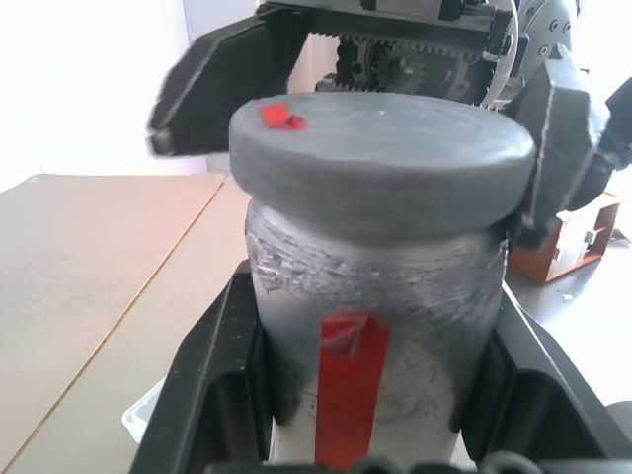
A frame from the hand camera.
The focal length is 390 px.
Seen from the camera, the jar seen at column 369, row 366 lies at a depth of 5.9 centimeters.
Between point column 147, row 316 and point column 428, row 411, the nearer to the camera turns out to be point column 428, row 411.
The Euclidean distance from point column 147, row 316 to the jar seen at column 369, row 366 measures 38.1 centimeters.
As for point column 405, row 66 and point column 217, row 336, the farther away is point column 405, row 66.
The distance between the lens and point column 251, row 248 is 6.3 centimeters.
